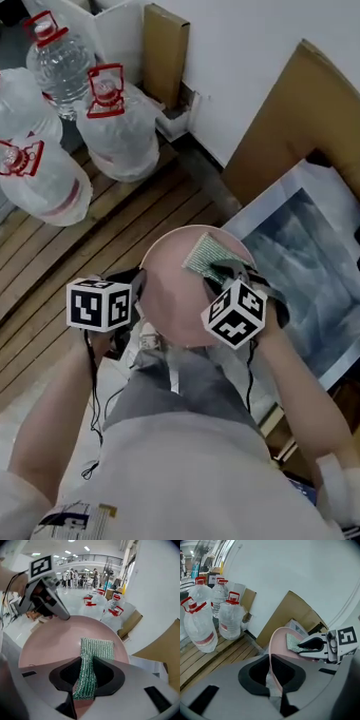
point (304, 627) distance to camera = 54cm
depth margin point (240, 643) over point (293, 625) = 38cm
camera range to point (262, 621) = 79cm
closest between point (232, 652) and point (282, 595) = point (282, 595)
